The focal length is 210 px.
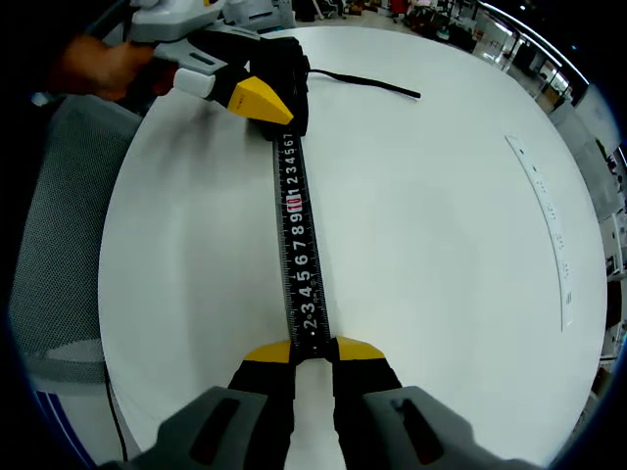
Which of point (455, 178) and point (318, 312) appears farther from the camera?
point (455, 178)

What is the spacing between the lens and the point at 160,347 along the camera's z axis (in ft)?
0.398

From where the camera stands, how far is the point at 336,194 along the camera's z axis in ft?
0.498

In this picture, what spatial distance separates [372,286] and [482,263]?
10.2cm

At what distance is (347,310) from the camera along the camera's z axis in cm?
12.8

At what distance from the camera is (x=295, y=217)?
5.17 inches

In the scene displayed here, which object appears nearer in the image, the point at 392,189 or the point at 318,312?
the point at 318,312

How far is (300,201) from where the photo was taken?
0.135 meters

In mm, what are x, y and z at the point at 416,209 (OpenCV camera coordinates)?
(79, -25, 146)

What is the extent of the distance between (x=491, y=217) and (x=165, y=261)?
297 mm

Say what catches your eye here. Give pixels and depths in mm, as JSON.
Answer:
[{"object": "blade", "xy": [297, 224], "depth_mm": 130}]

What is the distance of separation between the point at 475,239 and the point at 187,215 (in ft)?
0.811

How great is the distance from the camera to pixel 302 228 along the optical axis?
129 millimetres

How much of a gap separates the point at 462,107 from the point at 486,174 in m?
0.128

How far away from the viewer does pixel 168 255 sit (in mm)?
144

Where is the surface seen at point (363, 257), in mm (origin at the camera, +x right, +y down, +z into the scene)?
(33, 10, 138)

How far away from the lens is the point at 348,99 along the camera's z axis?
0.187m
